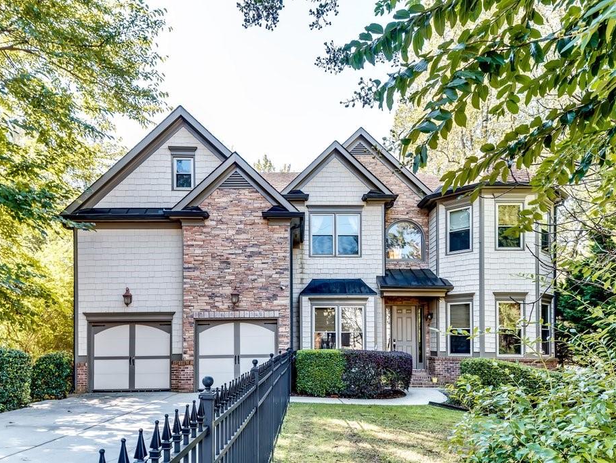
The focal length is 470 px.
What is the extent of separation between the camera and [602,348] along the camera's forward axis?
4.02 metres

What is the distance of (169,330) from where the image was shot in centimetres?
1417

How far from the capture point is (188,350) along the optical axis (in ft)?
44.0

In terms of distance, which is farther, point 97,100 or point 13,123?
point 97,100

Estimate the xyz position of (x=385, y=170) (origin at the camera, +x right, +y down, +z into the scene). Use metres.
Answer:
(3.04, -2.36, 18.19)

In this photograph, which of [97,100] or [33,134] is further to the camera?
[97,100]

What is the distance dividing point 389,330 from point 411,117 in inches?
377

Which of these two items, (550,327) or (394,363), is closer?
(550,327)

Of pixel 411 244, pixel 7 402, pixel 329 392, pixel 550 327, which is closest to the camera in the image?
pixel 550 327

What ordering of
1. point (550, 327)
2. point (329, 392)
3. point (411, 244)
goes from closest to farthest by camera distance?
point (550, 327)
point (329, 392)
point (411, 244)

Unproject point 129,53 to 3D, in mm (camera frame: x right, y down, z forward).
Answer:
(-5210, -5201, 13715)

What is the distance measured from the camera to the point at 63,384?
42.5ft

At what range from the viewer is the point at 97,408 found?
10.7 m

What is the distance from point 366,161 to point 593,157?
15416 millimetres

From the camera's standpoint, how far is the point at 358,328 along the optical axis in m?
15.2

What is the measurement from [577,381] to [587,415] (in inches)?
37.9

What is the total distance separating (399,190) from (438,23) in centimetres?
1552

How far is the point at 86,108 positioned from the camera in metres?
13.6

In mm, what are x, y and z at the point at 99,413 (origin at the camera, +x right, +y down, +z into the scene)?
(-4402, 3852, 9933)

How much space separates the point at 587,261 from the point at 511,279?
427 inches

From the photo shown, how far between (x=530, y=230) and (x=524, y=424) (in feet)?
4.47

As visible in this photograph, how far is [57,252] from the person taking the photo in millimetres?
17417

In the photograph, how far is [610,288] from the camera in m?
4.33
